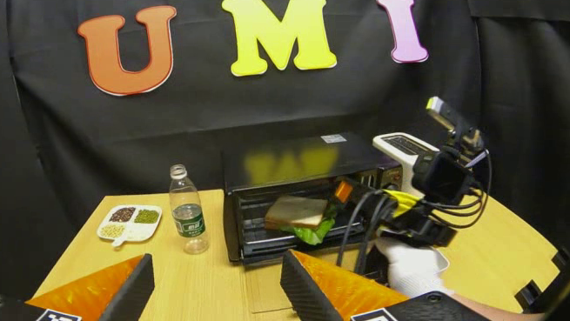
From the lens, the surface at (x=6, y=227) is about 47cm away.
Checking the surface at (x=242, y=13) against the surface at (x=242, y=240), the farther from the camera turns out to be the surface at (x=242, y=13).
Between the surface at (x=39, y=25) and the surface at (x=197, y=80), the distance is 58cm.
The 3D distance between the surface at (x=365, y=16) and the surface at (x=242, y=240) comes to 86cm.
The depth of the surface at (x=201, y=104) is 77cm.
The surface at (x=39, y=25) is at a depth of 50cm.
The surface at (x=197, y=80) has a depth from the camera of 75cm.
